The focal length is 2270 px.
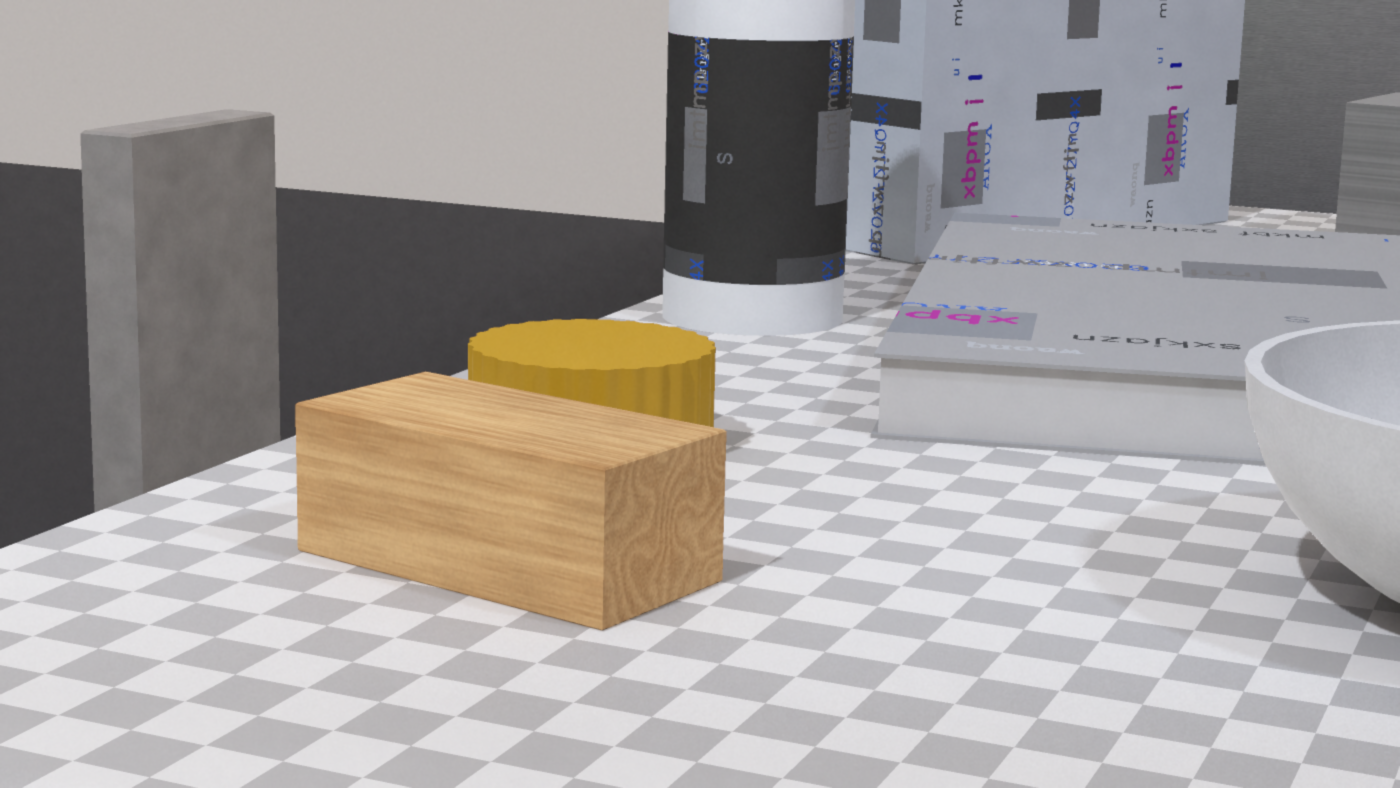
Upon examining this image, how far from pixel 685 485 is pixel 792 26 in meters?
0.257

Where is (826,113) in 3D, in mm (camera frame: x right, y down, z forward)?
(36, -81, 654)

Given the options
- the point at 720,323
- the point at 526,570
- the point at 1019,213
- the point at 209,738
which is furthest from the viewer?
the point at 1019,213

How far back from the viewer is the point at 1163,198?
87.2 cm

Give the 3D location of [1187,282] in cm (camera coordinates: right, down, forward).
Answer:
(13.9, -3.2, 64.5)

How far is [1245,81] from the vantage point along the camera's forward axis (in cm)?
209.2

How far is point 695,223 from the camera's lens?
2.166 feet

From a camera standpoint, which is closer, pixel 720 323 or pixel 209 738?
pixel 209 738

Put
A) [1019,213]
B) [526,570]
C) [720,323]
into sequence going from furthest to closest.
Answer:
[1019,213] → [720,323] → [526,570]

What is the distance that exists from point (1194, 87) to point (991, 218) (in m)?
0.160

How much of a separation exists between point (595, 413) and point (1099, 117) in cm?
44.9

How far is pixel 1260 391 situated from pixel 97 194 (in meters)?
2.557

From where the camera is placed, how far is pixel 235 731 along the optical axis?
0.352 metres

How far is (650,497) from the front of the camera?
0.408m

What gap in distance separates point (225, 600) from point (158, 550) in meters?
0.035

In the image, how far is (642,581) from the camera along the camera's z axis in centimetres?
41.0

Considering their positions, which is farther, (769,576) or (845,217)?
(845,217)

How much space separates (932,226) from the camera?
0.788 metres

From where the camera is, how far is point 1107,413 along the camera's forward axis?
0.534 m

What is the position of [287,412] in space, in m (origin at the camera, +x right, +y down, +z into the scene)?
(-0.668, 0.030, 3.669)

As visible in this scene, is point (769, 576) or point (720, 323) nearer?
point (769, 576)

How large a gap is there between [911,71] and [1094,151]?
0.100 m

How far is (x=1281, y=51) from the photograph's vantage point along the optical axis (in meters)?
2.074
